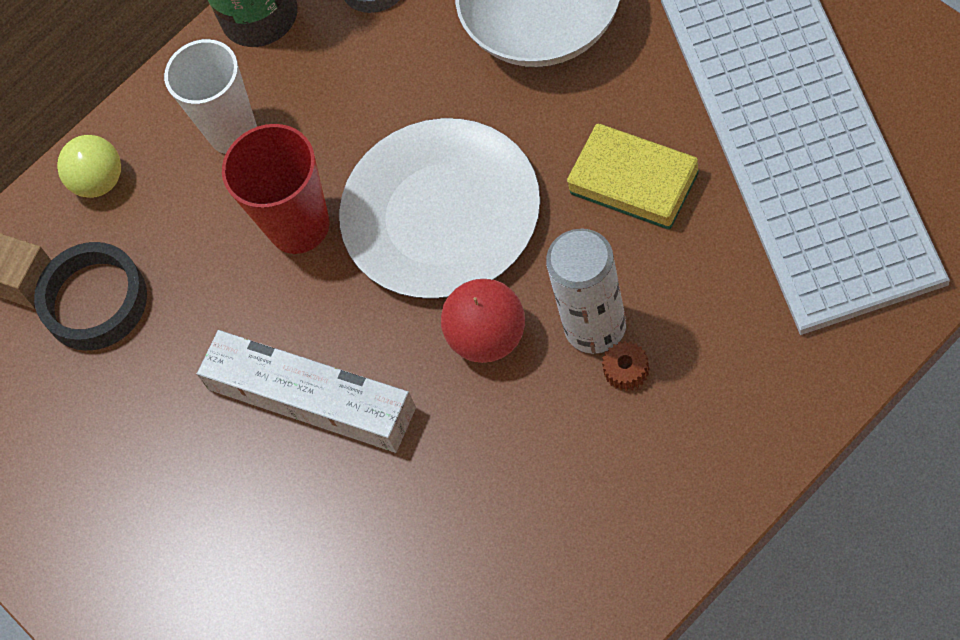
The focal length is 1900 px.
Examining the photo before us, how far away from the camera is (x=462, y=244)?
65.67 inches

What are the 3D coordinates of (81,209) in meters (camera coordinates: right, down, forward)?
(-0.366, -0.101, 1.748)

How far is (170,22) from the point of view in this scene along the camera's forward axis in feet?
7.701

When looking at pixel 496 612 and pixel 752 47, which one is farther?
pixel 752 47

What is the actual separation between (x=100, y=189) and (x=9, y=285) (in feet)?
0.399

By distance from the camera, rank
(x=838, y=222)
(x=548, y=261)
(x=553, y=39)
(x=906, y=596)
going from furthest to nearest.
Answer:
(x=906, y=596) > (x=553, y=39) > (x=838, y=222) > (x=548, y=261)

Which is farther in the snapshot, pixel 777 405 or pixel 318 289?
pixel 318 289

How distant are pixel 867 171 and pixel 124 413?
0.672 metres

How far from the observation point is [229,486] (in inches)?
63.32

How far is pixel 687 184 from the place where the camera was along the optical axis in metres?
1.644

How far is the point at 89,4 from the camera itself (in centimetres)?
221.7

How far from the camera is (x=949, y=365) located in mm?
2429

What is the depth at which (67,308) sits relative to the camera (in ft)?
5.597

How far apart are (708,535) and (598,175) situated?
0.333 m

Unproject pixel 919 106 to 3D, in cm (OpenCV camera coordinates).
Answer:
(38.3, -18.6, 166.2)

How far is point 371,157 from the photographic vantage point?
170.4cm

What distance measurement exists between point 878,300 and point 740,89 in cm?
23.5
